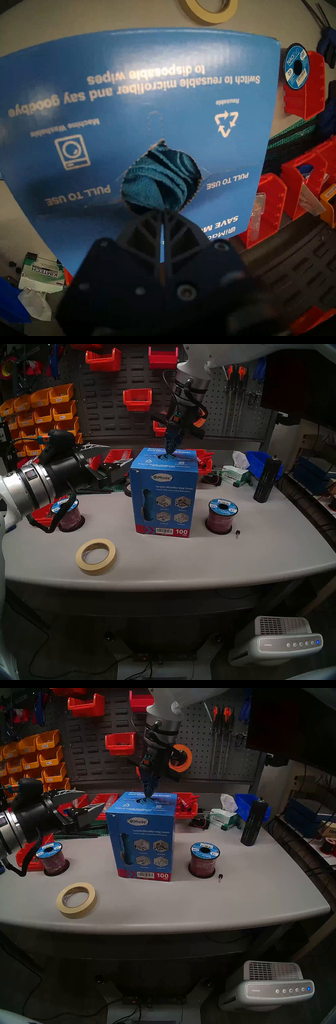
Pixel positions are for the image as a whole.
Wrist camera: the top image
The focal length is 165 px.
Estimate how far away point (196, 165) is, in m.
0.110
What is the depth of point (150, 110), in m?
0.085
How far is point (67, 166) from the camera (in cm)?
8.4
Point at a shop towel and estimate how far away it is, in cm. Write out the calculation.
Position in the image: (155, 180)
Edge pixels: (147, 208), (177, 150)
Size in the image = √((177 - 147)² + (208 - 150)²) = 65 px
Physical size ≈ 4.2 cm
Distance from the camera = focal length × physical size / size in the image = 165 × 4.2 / 65 = 10.7 cm
